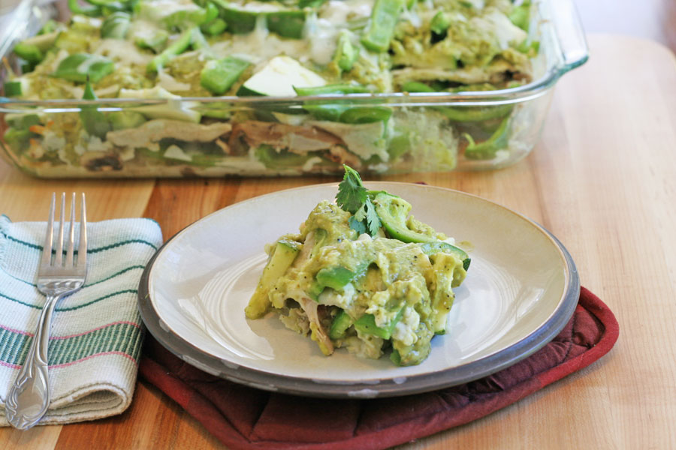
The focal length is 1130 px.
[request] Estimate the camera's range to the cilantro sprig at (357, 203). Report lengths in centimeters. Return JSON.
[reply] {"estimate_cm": 56.8}
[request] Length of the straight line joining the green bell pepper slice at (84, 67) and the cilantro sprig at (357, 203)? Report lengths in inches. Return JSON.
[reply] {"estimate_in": 12.9}
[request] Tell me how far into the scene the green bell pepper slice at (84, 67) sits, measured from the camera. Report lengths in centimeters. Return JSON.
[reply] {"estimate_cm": 81.2}
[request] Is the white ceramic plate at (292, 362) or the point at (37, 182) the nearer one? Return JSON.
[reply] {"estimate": "white ceramic plate at (292, 362)"}
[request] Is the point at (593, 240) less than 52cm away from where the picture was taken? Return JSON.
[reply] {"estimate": false}
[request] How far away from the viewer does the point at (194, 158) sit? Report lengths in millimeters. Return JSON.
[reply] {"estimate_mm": 772}
